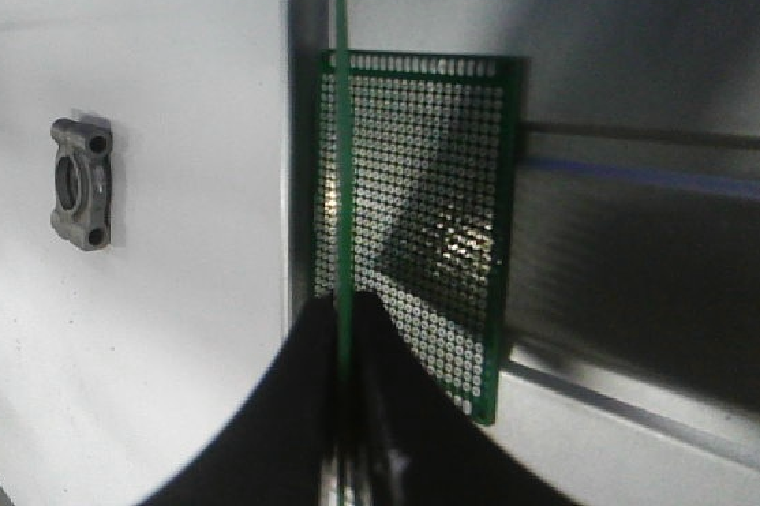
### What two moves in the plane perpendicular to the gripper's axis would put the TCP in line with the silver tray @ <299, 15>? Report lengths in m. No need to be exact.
left: 0.01 m and up: 0.05 m

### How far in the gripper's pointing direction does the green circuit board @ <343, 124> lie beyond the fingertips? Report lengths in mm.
around 19 mm

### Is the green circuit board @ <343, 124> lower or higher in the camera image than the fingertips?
higher

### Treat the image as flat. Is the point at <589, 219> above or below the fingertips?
above

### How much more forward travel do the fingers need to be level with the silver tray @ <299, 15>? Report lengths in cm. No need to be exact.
around 8 cm

